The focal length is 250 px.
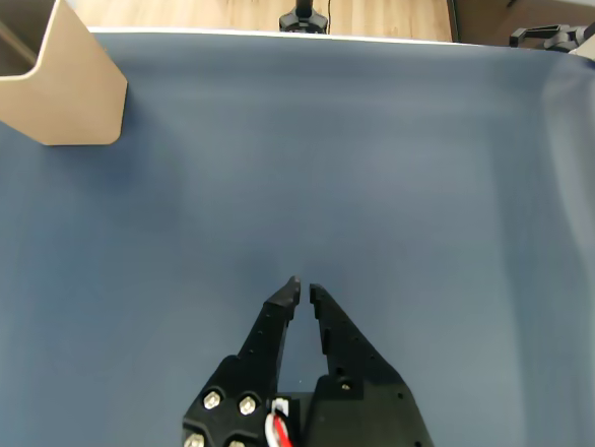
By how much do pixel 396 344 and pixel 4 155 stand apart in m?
0.382

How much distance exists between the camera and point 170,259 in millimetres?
205

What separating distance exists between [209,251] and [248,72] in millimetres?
176

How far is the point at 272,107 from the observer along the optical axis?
23.8cm

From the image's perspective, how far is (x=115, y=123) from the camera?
22.2 cm

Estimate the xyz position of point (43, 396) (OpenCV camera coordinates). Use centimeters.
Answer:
(-19.4, 13.2, 17.9)

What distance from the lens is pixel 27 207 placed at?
21.1 centimetres

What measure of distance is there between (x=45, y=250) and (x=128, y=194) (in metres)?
0.081

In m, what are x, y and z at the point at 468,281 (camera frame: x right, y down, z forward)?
(0.140, 0.048, 0.206)

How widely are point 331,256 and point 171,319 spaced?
13.8cm

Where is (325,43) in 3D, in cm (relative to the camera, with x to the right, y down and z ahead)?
(2.8, -17.9, 25.3)

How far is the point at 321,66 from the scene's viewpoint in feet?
0.812

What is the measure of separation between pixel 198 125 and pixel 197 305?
161 mm

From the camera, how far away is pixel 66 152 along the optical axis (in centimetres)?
22.3

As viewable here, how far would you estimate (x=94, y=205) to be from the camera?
8.39 inches

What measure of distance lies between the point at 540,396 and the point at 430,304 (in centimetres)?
10.5

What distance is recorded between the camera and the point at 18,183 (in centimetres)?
21.5

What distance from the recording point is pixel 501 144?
0.233m
